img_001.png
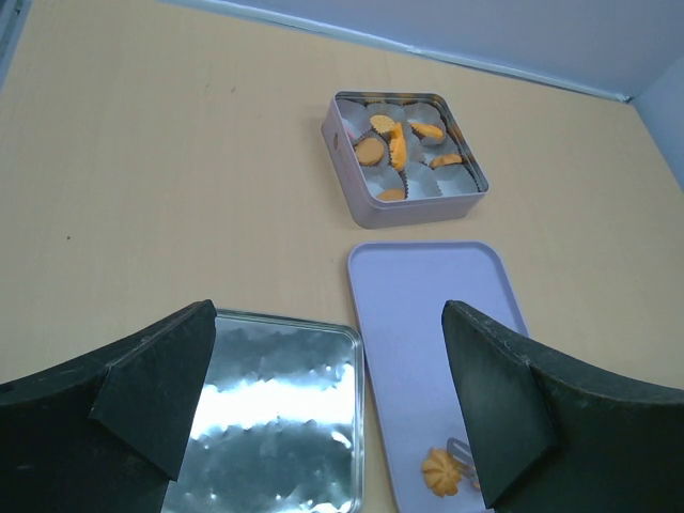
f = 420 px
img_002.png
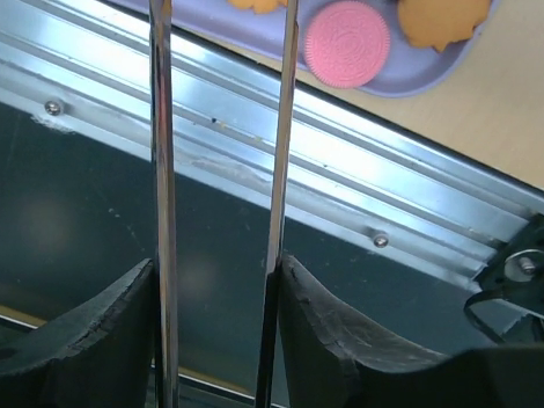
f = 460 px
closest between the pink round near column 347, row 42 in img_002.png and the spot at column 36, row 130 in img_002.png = The pink round near column 347, row 42 in img_002.png.
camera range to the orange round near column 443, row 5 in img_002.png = 23cm.
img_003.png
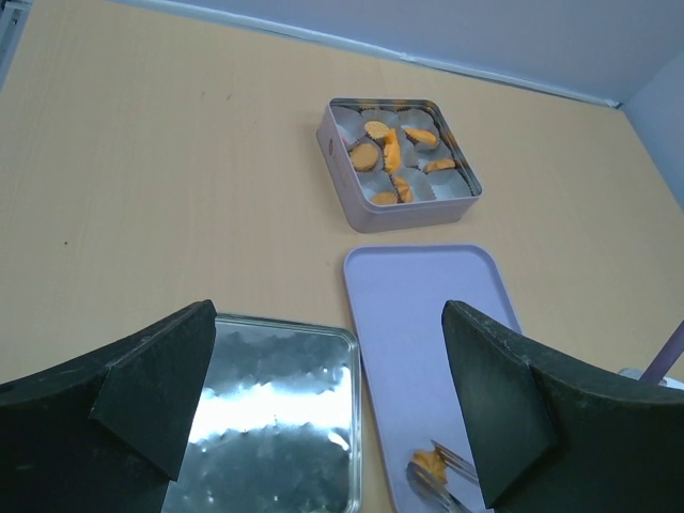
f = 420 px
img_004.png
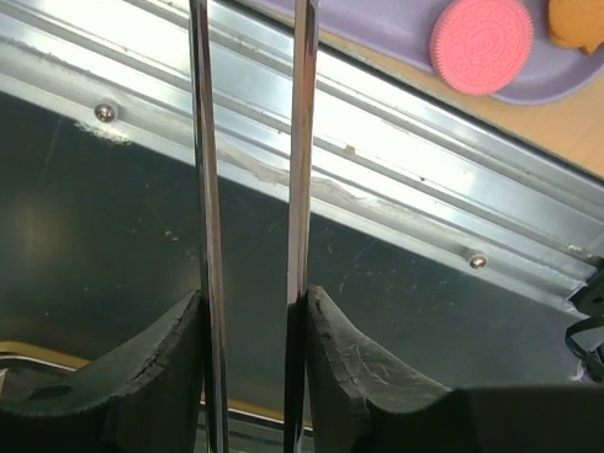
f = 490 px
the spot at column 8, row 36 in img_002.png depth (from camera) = 26cm.
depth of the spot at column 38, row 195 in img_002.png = 33cm.
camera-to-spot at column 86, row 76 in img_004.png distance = 24cm.
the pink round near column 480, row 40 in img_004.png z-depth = 22cm.
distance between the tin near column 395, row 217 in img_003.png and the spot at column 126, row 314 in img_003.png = 32cm.
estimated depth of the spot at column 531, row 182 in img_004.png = 29cm.
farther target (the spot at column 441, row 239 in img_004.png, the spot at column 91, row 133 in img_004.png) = The spot at column 441, row 239 in img_004.png.
